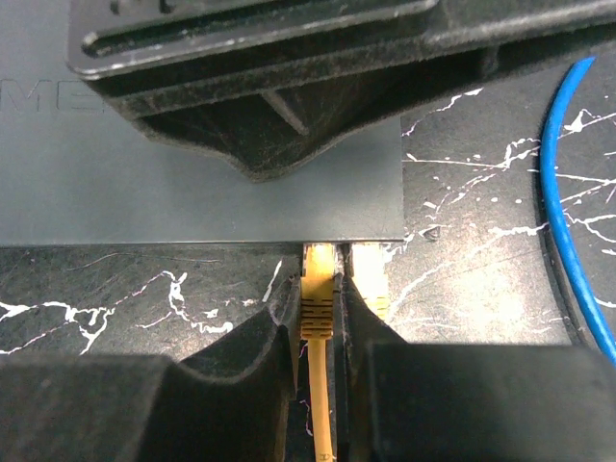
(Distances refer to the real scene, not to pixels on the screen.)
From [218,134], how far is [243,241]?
45 mm

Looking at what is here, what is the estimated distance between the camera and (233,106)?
0.318 feet

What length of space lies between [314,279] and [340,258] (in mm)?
20

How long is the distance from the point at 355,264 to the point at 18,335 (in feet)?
0.411

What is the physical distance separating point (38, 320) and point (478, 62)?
167mm

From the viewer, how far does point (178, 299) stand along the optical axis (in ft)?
0.527

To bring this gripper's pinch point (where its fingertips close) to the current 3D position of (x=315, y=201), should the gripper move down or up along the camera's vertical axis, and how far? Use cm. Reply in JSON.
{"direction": "up", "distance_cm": 2.9}

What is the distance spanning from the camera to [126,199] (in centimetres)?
14.1

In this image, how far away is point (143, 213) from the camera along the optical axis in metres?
0.140

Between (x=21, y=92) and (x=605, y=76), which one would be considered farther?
(x=605, y=76)

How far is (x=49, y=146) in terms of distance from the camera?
14.3 cm

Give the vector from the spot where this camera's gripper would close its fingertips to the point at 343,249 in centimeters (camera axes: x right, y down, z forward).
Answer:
(1.0, -1.2, 1.2)

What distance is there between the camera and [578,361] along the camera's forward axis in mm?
32

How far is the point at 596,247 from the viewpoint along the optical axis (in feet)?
0.543

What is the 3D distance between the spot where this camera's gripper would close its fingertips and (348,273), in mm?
16

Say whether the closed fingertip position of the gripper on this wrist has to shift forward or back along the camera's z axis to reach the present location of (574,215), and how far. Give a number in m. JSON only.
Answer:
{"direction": "forward", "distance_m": 0.018}

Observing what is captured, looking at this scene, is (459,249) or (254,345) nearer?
(254,345)

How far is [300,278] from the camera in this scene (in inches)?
5.60

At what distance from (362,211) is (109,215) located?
83 millimetres

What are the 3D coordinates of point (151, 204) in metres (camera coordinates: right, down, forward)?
(-0.051, -0.009, 0.141)

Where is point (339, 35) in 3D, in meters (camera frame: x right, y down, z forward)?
(0.004, -0.026, 0.054)

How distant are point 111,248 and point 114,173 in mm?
34

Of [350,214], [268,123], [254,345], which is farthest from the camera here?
[350,214]

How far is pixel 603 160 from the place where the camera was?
0.172 meters

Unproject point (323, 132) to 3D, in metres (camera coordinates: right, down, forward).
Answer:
(0.004, -0.026, 0.109)

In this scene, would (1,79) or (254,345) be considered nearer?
(254,345)

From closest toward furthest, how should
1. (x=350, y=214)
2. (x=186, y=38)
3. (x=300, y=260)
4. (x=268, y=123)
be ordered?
1. (x=186, y=38)
2. (x=268, y=123)
3. (x=350, y=214)
4. (x=300, y=260)
